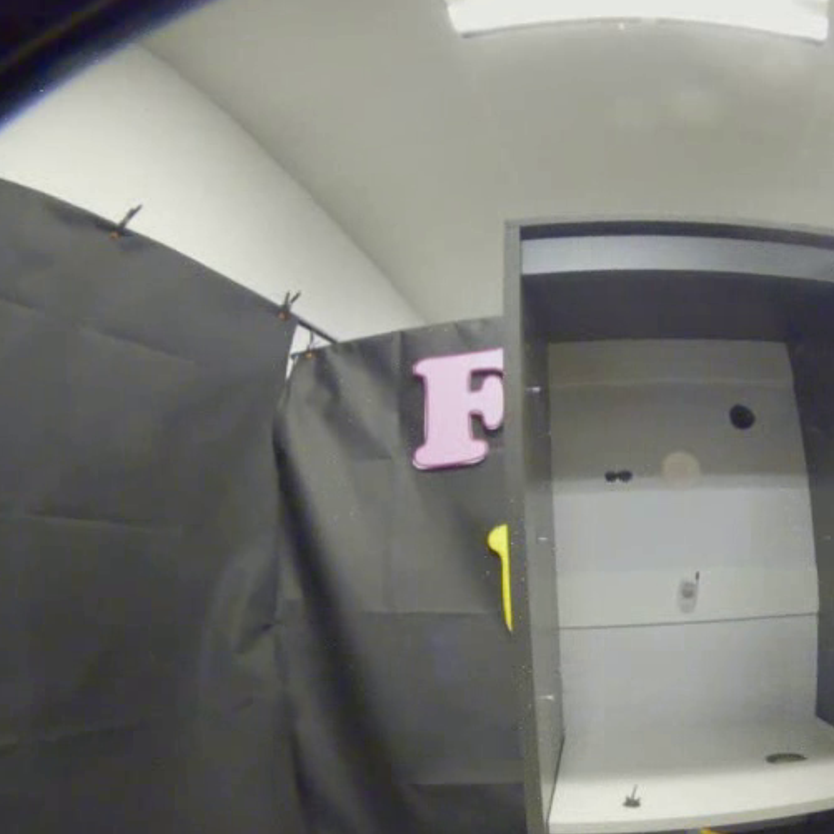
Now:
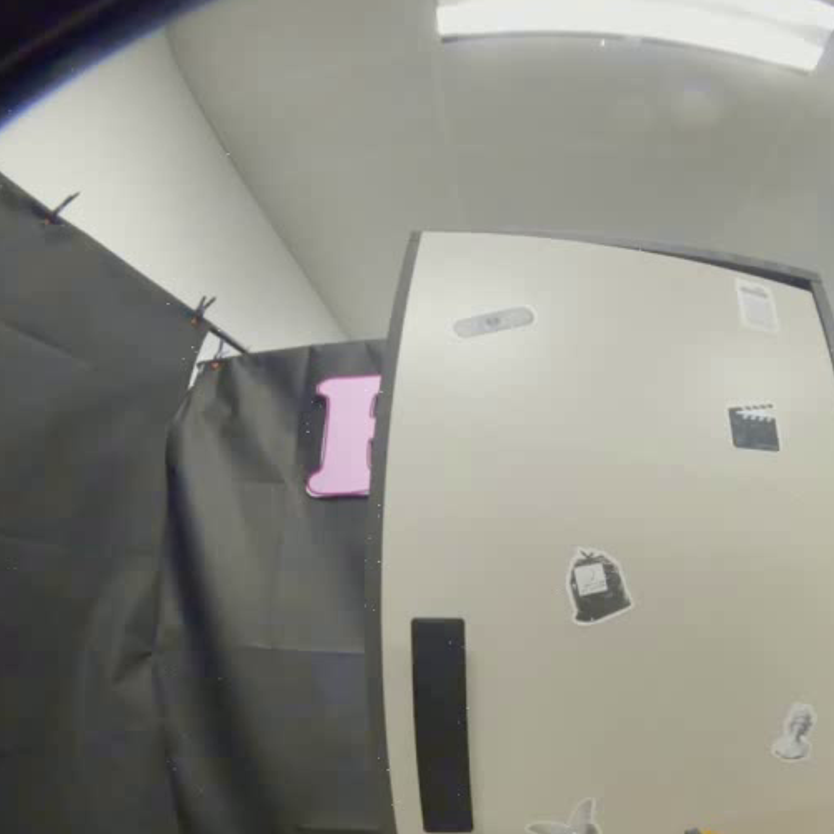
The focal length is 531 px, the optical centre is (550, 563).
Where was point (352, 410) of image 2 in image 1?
[449, 387]
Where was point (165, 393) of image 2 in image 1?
[265, 384]
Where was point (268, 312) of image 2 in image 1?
[348, 303]
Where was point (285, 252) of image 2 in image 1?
[353, 247]
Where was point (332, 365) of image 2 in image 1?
[425, 346]
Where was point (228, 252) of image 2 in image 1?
[299, 250]
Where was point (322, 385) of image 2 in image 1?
[418, 365]
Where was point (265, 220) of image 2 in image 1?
[328, 218]
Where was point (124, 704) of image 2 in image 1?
[245, 674]
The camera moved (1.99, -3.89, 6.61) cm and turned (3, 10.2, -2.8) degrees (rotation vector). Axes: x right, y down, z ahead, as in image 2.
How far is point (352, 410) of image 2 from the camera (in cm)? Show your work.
Same point in image 1: (449, 387)
Lens distortion: too large to triangulate
Depth ≈ 114.6 cm
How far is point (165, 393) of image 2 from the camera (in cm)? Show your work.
Same point in image 1: (265, 384)
Lens distortion: too large to triangulate
Depth ≈ 98.6 cm
